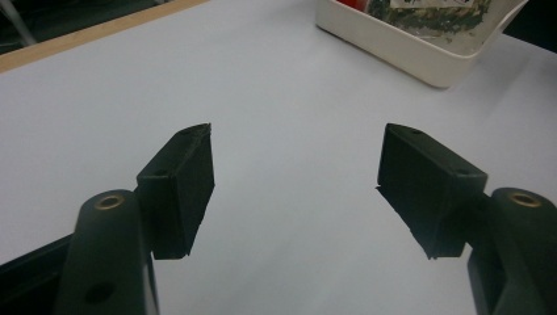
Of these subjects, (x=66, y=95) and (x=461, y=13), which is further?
(x=461, y=13)

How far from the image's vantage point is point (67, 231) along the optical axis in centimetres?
20.6

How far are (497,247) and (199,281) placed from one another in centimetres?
17.7

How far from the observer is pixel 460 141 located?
0.972ft

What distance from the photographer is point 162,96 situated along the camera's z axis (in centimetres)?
30.5

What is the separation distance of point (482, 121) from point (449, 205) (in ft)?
1.018

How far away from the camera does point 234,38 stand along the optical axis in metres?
0.389

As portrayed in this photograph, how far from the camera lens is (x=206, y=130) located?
99mm

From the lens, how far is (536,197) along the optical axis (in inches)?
2.78

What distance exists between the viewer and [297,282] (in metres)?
0.196

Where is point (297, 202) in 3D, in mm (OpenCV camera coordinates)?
(17, 38, 236)

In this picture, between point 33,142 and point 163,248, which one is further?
point 33,142

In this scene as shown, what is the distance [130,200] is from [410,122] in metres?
0.303

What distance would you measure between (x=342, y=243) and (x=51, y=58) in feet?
1.258

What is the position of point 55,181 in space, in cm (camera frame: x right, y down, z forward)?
(-18.2, 2.0, 23.1)

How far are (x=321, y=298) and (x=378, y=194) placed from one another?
0.335 ft

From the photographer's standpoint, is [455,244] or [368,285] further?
[368,285]

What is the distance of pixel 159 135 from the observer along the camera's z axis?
0.271 metres

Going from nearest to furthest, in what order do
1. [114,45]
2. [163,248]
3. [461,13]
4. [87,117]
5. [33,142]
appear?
[163,248]
[33,142]
[87,117]
[114,45]
[461,13]

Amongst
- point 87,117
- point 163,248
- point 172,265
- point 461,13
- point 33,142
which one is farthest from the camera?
point 461,13

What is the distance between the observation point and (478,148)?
11.47 inches

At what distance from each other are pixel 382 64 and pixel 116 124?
32.5cm

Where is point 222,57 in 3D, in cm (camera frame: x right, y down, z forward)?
(-6.9, -12.6, 35.9)
